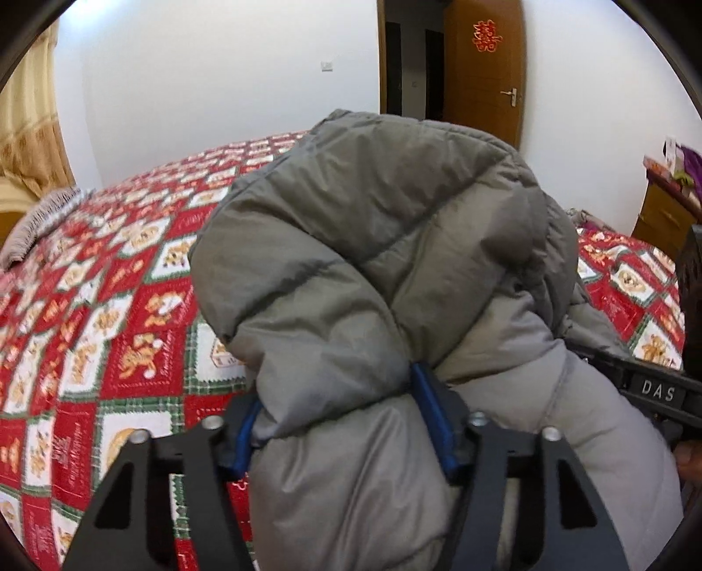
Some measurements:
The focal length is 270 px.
So how far away from us is the spot at x=259, y=128 in this picture, in cm? Number only.
169.1
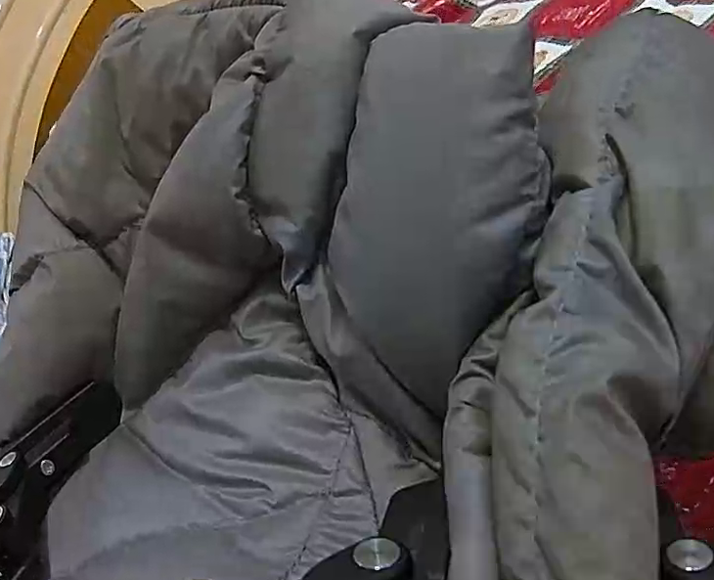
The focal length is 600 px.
So how far away from us is the spot at x=573, y=374 in this picture, in cm? Number only.
8.1
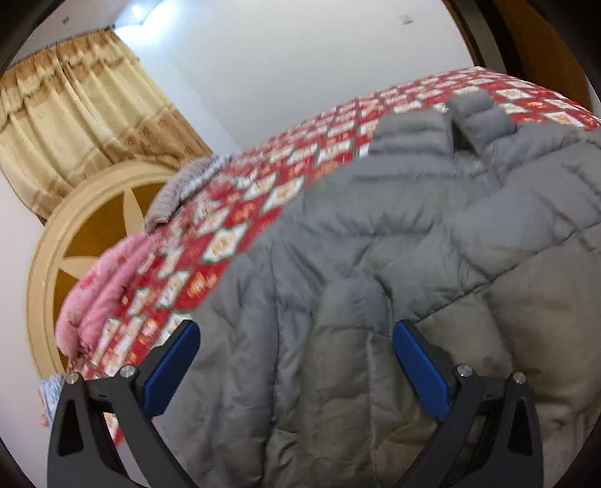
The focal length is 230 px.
So how far away from us is the spot at x=204, y=356 in this picture, in cm? Number only.
16.1
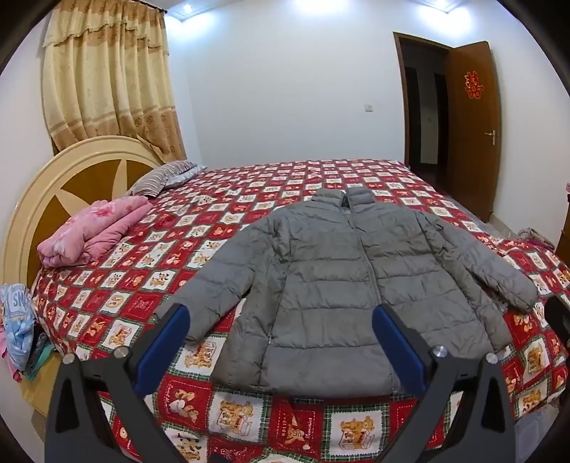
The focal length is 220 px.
So how far away from us is the spot at x=255, y=78 in this picture, in cm? Number only.
192.5
